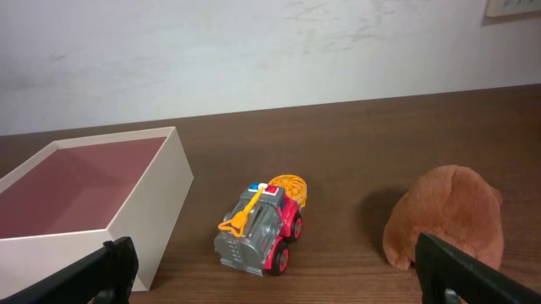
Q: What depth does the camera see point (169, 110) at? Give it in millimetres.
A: It's roughly 659 millimetres from the lens.
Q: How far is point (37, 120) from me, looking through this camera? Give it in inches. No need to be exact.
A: The camera is 27 inches from point (37, 120).
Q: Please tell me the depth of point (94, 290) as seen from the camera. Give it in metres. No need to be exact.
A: It's roughly 0.07 metres from the lens.
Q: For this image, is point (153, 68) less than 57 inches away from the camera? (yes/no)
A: yes
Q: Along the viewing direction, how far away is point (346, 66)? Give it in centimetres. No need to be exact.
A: 58 centimetres.
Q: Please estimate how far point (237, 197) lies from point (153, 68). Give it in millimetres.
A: Roughly 397 millimetres.
